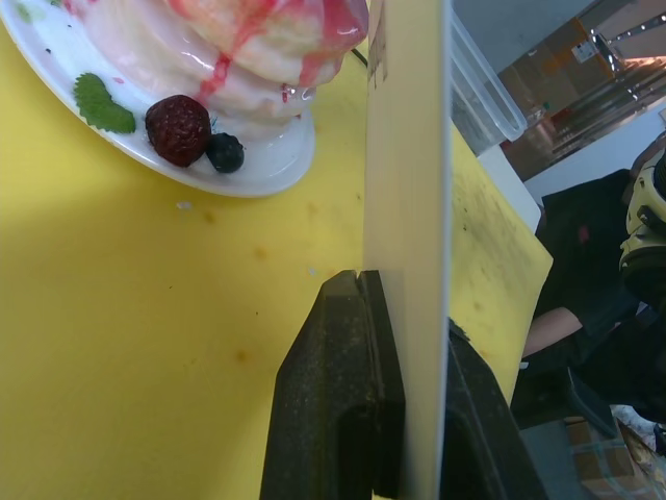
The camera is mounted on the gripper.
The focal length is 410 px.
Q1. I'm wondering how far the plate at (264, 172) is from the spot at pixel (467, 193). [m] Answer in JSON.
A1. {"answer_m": 0.270}

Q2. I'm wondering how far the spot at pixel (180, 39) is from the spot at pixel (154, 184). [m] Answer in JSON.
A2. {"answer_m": 0.046}

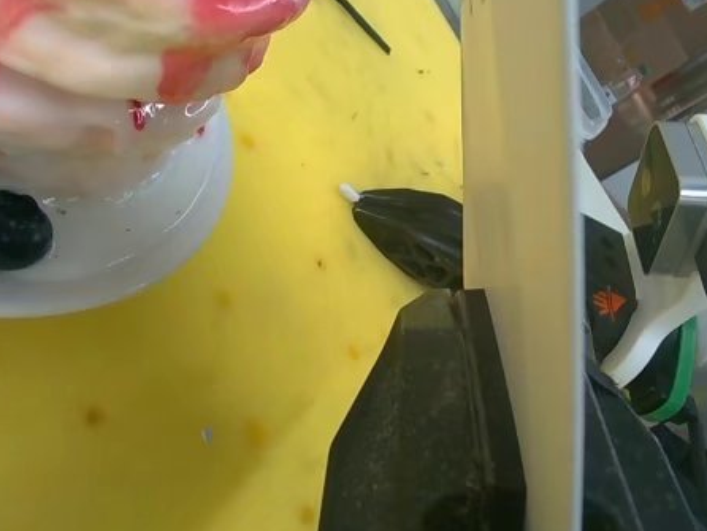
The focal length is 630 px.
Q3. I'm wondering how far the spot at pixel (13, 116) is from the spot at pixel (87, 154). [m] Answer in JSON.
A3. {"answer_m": 0.017}

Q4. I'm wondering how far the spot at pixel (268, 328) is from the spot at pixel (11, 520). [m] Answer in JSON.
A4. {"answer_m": 0.075}

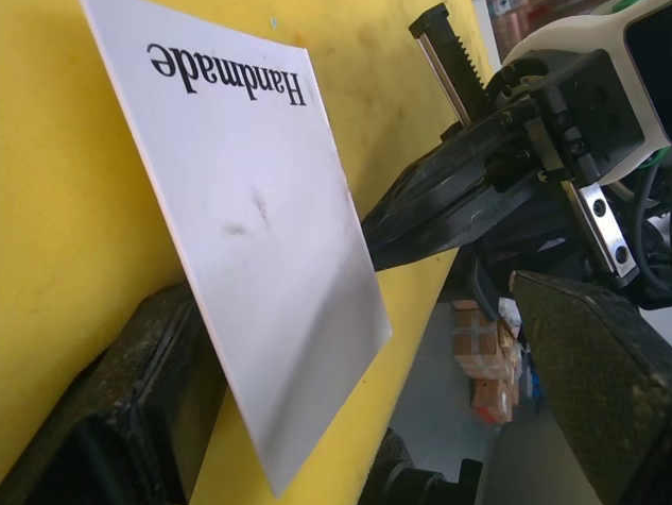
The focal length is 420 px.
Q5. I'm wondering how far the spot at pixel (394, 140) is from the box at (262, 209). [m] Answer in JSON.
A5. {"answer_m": 0.119}

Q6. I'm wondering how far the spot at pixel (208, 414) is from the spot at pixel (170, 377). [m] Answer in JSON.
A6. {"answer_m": 0.016}

